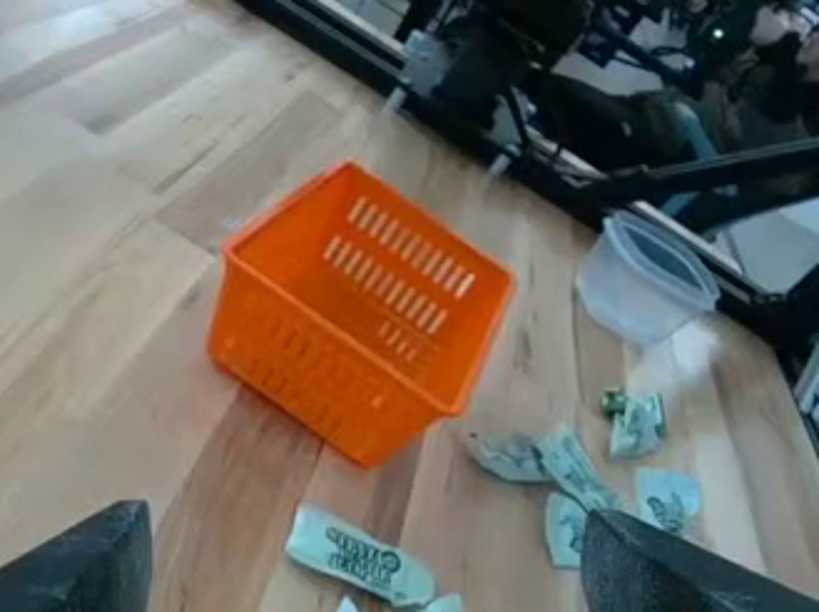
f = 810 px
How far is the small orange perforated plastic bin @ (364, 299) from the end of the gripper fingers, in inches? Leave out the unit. 13.6
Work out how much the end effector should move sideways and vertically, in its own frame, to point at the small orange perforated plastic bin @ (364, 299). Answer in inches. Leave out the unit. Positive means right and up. (0.8, -1.5)
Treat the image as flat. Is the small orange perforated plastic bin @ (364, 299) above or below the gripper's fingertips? above
